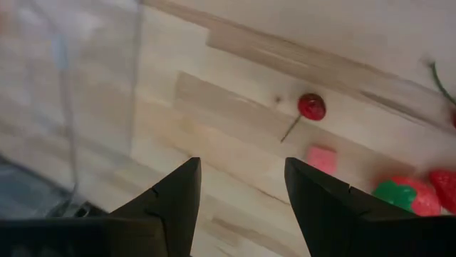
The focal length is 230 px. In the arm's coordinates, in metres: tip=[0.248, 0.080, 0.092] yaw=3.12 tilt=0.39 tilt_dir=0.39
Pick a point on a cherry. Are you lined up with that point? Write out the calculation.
Cherry: at (312, 107)
Spot straight below the gripper: (281, 93)
Gap right in the image: about 0.025 m
Gap up in the image: about -0.002 m
Image right, in the arm's axes = (cos(yaw), sin(yaw)) = (cos(3.12), sin(3.12)) = (-1.000, 0.022)
Image up, in the arm's axes = (-sin(yaw), cos(yaw)) = (-0.022, -1.000)
Move = gap right * image right + gap up * image up = 0.025 * (-1.000, 0.022) + (-0.002) * (-0.022, -1.000) = (-0.025, 0.003) m
Goal = tip + move = (0.248, 0.080) + (-0.025, 0.003) = (0.223, 0.083) m
Length of the move = sqrt((-0.025)^2 + 0.003^2) = 0.025 m
Lined up (within 0.02 m)? 0.025 >= 0.02, so no
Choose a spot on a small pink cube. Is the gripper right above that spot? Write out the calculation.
Small pink cube: at (322, 157)
Spot straight below the gripper: (281, 93)
Gap right in the image: about 0.042 m
Gap up in the image: about -0.054 m
Image right, in the arm's axes = (cos(yaw), sin(yaw)) = (cos(3.12), sin(3.12)) = (-1.000, 0.022)
Image up, in the arm's axes = (-sin(yaw), cos(yaw)) = (-0.022, -1.000)
Move = gap right * image right + gap up * image up = 0.042 * (-1.000, 0.022) + (-0.054) * (-0.022, -1.000) = (-0.041, 0.055) m
Goal = tip + move = (0.248, 0.080) + (-0.041, 0.055) = (0.207, 0.135) m
Length of the move = sqrt((-0.041)^2 + 0.055^2) = 0.069 m
Lined up (within 0.02 m)? 0.069 >= 0.02, so no
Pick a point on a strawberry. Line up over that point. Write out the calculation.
Strawberry: at (409, 196)
Spot straight below the gripper: (281, 93)
Gap right in the image: about 0.104 m
Gap up in the image: about -0.058 m
Image right, in the arm's axes = (cos(yaw), sin(yaw)) = (cos(3.12), sin(3.12)) = (-1.000, 0.022)
Image up, in the arm's axes = (-sin(yaw), cos(yaw)) = (-0.022, -1.000)
Move = gap right * image right + gap up * image up = 0.104 * (-1.000, 0.022) + (-0.058) * (-0.022, -1.000) = (-0.103, 0.060) m
Goal = tip + move = (0.248, 0.080) + (-0.103, 0.060) = (0.145, 0.140) m
Length of the move = sqrt((-0.103)^2 + 0.060^2) = 0.119 m
Lined up before the move (within 0.02 m)? 0.119 >= 0.02, so no
